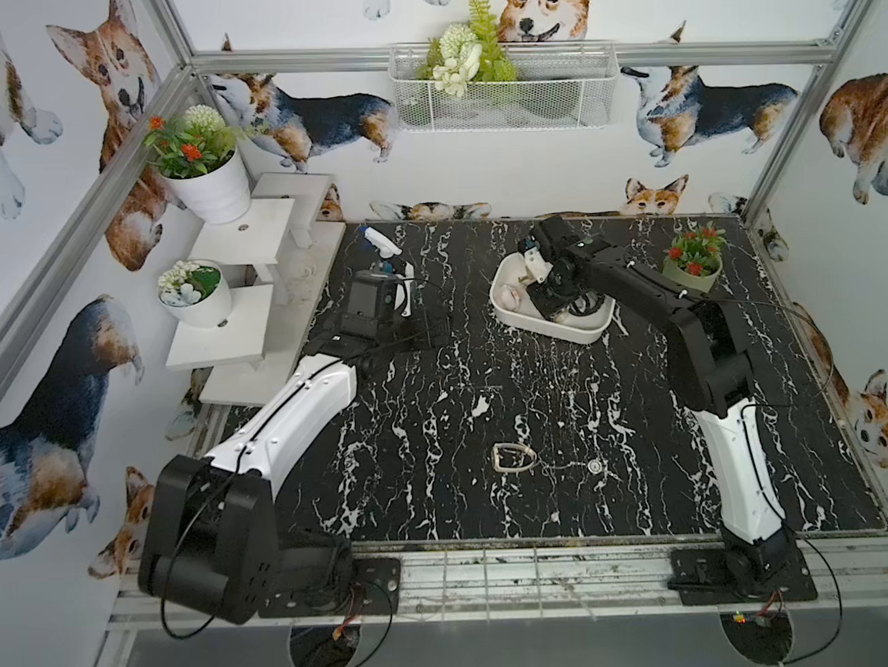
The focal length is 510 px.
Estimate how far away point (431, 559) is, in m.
0.787
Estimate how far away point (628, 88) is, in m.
1.009
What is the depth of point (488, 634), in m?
0.735
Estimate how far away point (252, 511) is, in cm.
41.2
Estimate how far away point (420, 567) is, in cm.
78.1
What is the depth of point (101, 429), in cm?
71.7
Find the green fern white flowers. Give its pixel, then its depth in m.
(466, 54), 0.799 m
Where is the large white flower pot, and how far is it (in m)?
(194, 152), 0.819 m
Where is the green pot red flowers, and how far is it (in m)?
(693, 260), 1.009 m
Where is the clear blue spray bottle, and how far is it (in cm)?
(372, 237), 96.9 cm
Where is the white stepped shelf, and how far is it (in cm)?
(241, 357), 82.8 cm
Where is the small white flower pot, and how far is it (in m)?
(198, 293), 0.808 m
